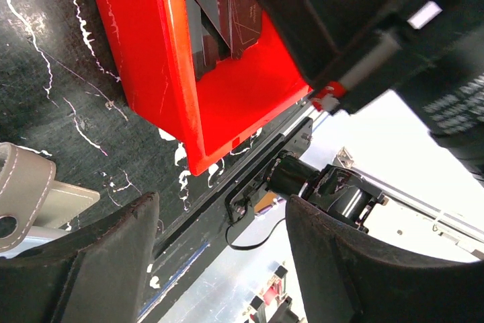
fingertip-to-taupe card holder seen at (5, 193) lateral offset: 8 cm left
the taupe card holder seen at (5, 193) distance to camera: 11 cm
